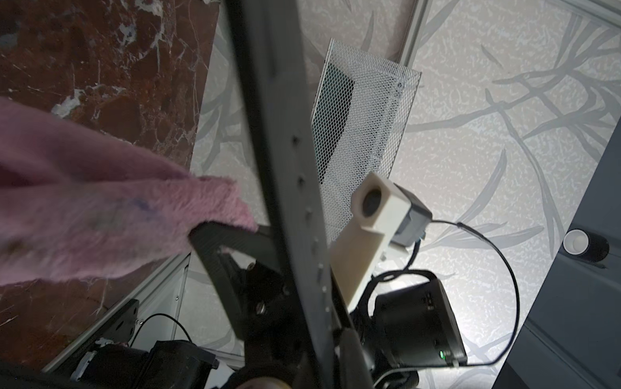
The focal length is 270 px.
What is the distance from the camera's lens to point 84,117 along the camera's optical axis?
0.887 ft

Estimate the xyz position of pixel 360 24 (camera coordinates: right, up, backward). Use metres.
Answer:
(0.111, 0.343, -0.564)

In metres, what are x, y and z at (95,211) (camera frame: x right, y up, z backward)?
(-0.096, -0.007, -0.130)

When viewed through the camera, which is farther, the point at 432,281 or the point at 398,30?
the point at 398,30

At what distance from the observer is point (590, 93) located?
580mm

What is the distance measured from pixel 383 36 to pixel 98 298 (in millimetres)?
654

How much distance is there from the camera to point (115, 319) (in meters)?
0.407

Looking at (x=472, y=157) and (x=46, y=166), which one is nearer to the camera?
(x=46, y=166)

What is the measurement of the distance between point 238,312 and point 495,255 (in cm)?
74.8

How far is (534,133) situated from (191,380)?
829mm

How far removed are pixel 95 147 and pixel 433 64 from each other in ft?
2.095

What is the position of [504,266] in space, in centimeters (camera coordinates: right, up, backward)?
(53.1, -18.3, -67.9)

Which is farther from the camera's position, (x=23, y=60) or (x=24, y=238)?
(x=23, y=60)

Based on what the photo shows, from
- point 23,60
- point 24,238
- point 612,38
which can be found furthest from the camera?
point 612,38

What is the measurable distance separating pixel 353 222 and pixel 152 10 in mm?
326

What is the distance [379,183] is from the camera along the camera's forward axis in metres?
0.173

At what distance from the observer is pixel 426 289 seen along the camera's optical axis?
0.691ft

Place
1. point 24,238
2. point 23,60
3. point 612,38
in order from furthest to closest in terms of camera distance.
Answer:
1. point 612,38
2. point 23,60
3. point 24,238

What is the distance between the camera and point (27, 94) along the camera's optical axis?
0.711 feet

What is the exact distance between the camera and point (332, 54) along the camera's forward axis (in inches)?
18.46

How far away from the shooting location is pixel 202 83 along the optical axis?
496mm

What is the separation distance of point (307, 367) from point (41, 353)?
370 millimetres

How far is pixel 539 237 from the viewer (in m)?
0.660
